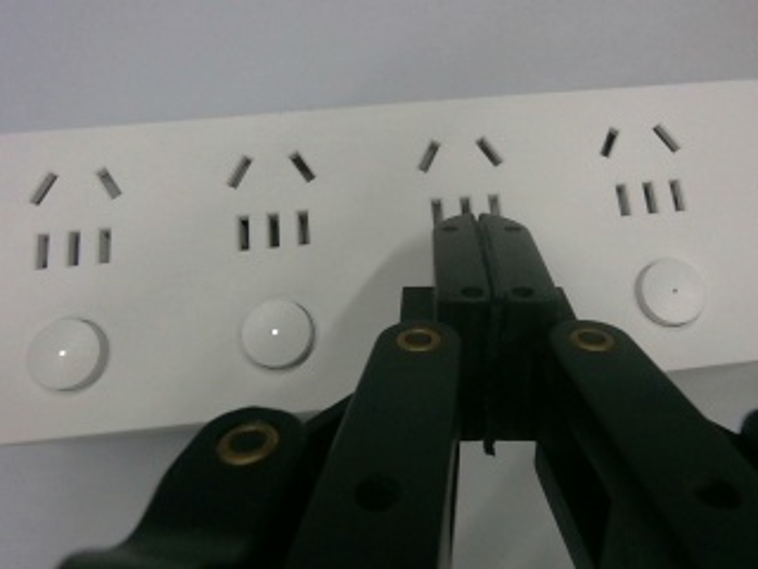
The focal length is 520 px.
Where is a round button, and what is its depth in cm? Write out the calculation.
Position in the image: (278, 328)
Edge pixels: (242, 335), (313, 335)
Apparent size = 313 − 242 = 71 px
True size ≈ 1.4 cm
Depth = focal length × true size / apparent size = 520 × 1.4 / 71 = 10.3 cm
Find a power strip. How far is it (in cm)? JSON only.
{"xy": [181, 259], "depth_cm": 10.9}
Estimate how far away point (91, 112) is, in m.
0.148
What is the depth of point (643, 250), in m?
0.114
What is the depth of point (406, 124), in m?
0.118
